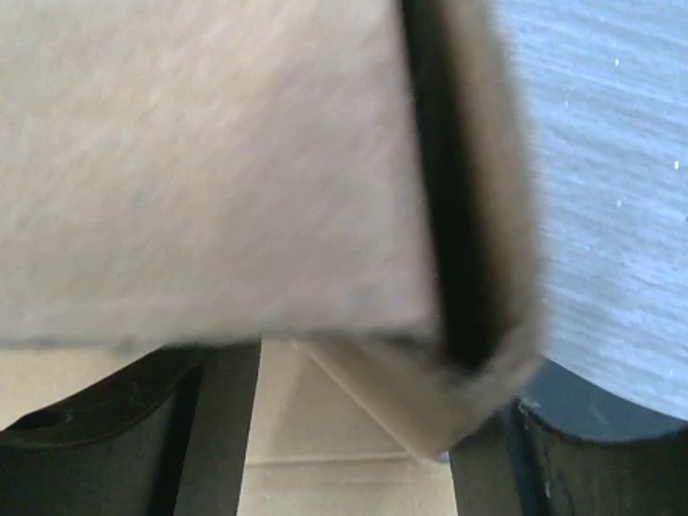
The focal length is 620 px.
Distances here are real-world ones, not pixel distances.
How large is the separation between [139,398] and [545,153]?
0.606ft

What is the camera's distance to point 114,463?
2.47 inches

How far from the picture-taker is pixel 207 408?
9.9cm

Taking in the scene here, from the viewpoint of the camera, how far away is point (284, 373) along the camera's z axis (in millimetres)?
215

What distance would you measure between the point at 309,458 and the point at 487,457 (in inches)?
4.88

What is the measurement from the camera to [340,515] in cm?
20.3

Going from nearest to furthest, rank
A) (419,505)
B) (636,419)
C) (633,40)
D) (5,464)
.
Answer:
1. (5,464)
2. (636,419)
3. (419,505)
4. (633,40)

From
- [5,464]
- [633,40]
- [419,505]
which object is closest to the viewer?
[5,464]

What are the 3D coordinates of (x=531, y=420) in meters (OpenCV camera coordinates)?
(0.022, 0.019, 0.074)

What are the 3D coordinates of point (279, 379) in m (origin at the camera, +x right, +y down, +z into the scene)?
(-0.022, 0.042, 0.214)

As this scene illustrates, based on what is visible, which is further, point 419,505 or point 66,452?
point 419,505

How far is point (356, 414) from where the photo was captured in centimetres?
20.9

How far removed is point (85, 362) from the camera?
22.3 centimetres

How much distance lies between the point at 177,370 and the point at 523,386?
52mm

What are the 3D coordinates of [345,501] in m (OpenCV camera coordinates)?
(0.001, 0.078, 0.203)

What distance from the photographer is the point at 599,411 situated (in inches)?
2.99

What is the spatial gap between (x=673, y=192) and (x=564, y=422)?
0.18 m

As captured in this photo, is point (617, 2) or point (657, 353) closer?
point (657, 353)

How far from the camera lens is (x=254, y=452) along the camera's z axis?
209 mm

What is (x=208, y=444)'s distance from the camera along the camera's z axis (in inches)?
3.93

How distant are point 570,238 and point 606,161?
0.109 feet

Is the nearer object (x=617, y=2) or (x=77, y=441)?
(x=77, y=441)

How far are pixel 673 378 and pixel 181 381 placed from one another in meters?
0.17
